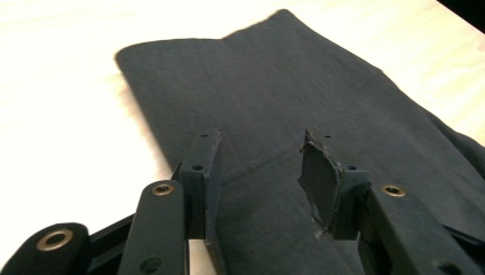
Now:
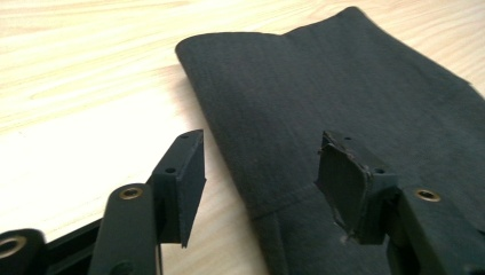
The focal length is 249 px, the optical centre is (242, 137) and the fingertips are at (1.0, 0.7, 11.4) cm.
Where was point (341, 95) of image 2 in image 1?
[272, 89]
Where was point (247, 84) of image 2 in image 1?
[180, 85]
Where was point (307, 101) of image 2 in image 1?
[238, 96]
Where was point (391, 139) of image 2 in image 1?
[314, 123]
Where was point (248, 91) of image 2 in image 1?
[181, 91]
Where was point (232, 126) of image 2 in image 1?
[166, 124]
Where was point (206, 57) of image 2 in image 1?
[141, 64]
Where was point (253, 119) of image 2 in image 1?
[184, 116]
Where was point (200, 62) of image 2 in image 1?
[136, 69]
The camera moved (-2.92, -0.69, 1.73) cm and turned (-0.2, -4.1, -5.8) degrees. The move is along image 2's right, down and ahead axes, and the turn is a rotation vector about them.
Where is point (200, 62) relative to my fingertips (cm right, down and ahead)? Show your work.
Match in image 1: (136, 69)
Lens distortion: small
Corrected for the turn = (136, 69) rotated by (0.2, 4.1, 5.8) degrees = (164, 61)
Shift in x = 164 − 200 = -36 px
Pixels from centre = 164 − 242 = -78 px
Depth = (focal length × move right − pixels from centre × move ahead) / shift = (249 × (-2.92) − (-78) × 1.73) / (-36) = (-727.08 − (-134.94)) / (-36) = -592.14 / (-36) = 16.4 cm
Right of the camera = (x − centre x) × depth / focal length = (200 − 242) × 16.4 / 249 = -2.8 cm
Down from the camera = (y − centre y) × depth / focal length = (62 − 137) × 16.4 / 249 = -4.9 cm
From the fingertips = (right, down, depth) − fingertips = (-2.8, -4.9, 16.4) − (1.0, 0.7, 11.4) = (-3.8, -5.6, 5.0) cm
Between the fingers? no
